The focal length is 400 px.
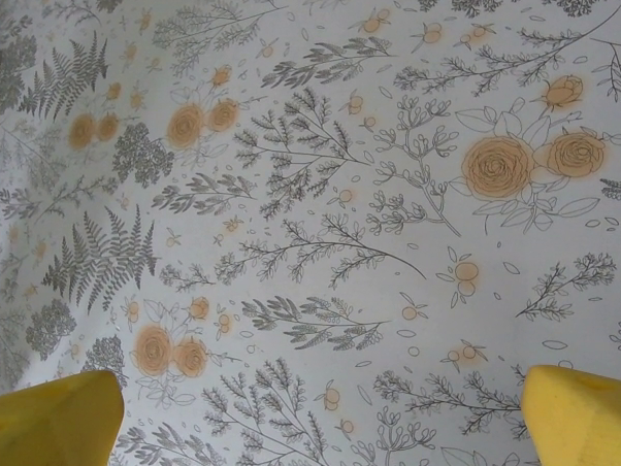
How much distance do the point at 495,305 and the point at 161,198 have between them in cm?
28.1

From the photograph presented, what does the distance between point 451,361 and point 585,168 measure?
13.1cm

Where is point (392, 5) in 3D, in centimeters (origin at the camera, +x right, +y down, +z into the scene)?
(6.0, -16.5, 29.0)

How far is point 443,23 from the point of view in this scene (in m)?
0.270

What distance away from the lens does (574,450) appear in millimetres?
76

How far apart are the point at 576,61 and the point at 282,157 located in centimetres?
19.8

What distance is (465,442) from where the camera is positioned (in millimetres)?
220

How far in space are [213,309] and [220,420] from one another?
8.0 centimetres

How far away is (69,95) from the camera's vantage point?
1.475 ft

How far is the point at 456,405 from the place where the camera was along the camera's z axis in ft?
0.740

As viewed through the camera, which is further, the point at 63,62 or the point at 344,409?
the point at 63,62

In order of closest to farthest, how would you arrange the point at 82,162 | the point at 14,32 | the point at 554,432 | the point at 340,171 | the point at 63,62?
the point at 554,432 → the point at 340,171 → the point at 82,162 → the point at 63,62 → the point at 14,32

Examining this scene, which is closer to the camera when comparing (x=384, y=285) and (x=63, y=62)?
(x=384, y=285)

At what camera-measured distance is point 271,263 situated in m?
0.296

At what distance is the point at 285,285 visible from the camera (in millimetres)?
288

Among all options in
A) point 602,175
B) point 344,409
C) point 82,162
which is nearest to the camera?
point 602,175

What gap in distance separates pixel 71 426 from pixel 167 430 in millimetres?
268

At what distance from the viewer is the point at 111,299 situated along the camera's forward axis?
1.190ft

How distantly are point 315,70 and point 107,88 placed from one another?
0.801 ft

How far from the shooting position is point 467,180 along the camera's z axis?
245 mm

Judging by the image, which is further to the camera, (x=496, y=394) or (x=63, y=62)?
(x=63, y=62)

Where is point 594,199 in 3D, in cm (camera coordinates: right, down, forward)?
(15.4, -1.8, 21.4)

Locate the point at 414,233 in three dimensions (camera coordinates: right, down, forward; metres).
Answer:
(0.066, 0.000, 0.254)
